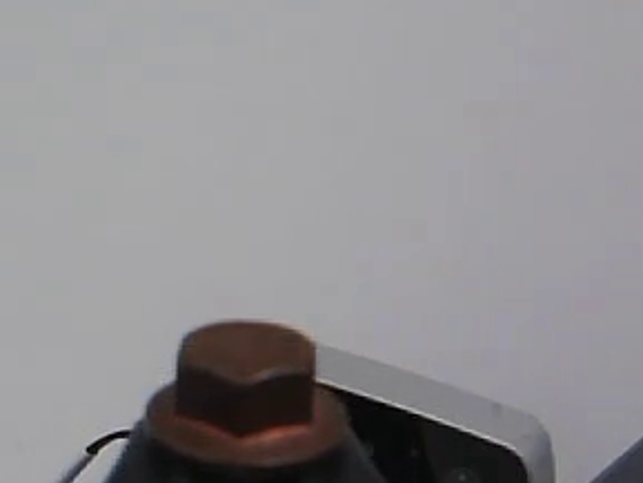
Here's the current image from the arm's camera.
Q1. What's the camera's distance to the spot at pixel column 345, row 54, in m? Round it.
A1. around 0.58 meters

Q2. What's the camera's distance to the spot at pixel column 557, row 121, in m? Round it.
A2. around 0.59 meters

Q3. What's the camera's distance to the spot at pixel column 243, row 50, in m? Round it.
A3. around 0.58 meters

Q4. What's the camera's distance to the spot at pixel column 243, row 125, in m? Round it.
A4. around 0.59 meters

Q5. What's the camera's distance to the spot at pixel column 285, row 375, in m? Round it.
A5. around 0.11 meters

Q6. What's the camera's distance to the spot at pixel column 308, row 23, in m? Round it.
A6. around 0.58 meters

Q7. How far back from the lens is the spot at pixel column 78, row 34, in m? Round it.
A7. around 0.58 meters

